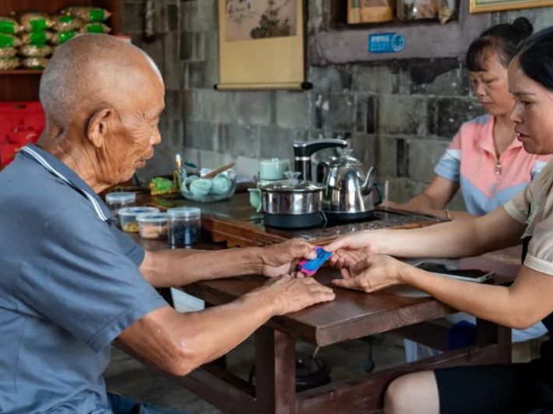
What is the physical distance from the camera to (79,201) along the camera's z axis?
148cm

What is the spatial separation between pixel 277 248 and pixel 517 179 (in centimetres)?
115

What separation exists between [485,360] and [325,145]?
35.0 inches

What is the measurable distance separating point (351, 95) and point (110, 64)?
280 centimetres

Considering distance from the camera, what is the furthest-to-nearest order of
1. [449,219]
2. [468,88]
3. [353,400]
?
[468,88] → [449,219] → [353,400]

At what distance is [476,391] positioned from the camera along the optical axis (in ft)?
6.37

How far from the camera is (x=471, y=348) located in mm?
2332

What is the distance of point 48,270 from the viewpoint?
1412 millimetres

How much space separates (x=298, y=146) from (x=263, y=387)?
1059 mm

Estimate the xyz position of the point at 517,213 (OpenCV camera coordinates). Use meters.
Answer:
(0.67, 0.02, 2.19)

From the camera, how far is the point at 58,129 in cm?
162

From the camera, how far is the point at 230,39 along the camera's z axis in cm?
533

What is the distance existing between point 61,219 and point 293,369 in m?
0.78

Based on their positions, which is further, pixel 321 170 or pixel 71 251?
pixel 321 170

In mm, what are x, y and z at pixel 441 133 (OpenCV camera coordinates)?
(783, -348, 3759)

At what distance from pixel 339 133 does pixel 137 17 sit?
7.78ft

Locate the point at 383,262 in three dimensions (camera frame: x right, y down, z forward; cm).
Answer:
(26, 13, 192)

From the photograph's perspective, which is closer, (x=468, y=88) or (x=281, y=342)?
(x=281, y=342)

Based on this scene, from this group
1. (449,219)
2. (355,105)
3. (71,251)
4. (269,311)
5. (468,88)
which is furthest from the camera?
(355,105)

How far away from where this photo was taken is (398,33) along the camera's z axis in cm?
391

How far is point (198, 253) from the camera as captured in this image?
2191 mm

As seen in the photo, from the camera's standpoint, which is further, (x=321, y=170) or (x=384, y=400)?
(x=321, y=170)

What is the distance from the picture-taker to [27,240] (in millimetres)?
1413
